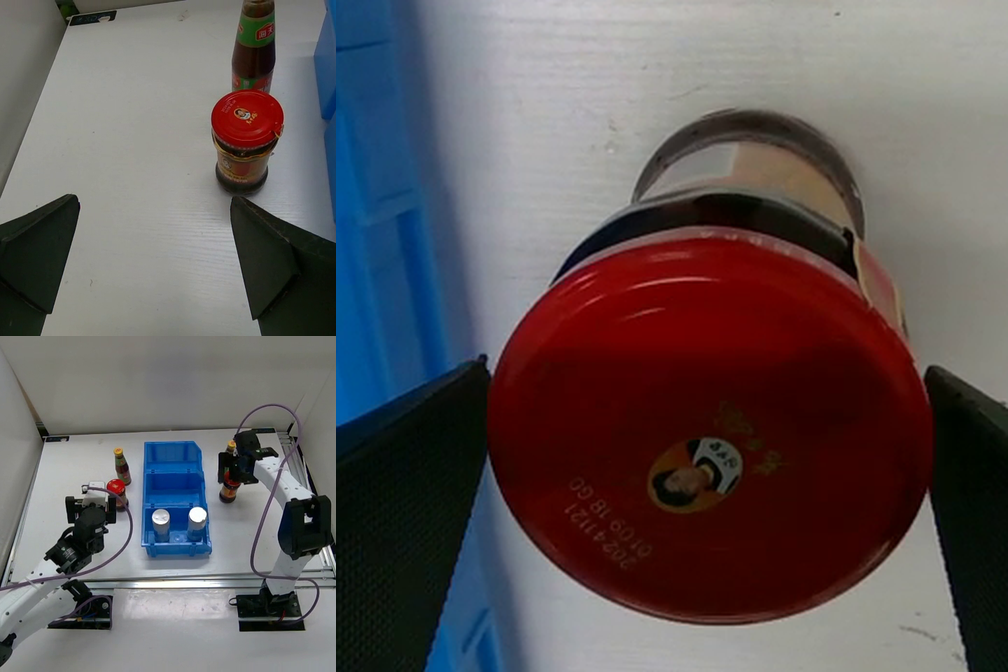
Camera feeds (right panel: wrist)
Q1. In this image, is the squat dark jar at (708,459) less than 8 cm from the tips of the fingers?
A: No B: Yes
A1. B

